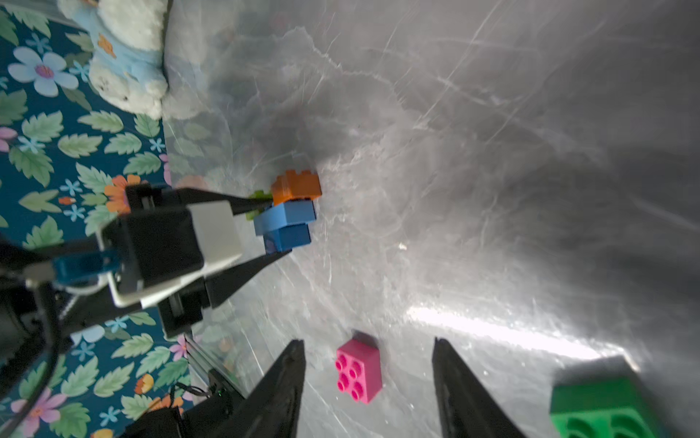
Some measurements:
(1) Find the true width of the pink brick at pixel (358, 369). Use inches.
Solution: The pink brick at pixel (358, 369): about 1.4 in.
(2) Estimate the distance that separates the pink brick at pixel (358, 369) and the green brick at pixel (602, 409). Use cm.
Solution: Looks like 13.8 cm.
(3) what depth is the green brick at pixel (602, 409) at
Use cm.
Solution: Maybe 9.9 cm.
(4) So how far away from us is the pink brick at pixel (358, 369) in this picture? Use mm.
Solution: 187 mm or so.
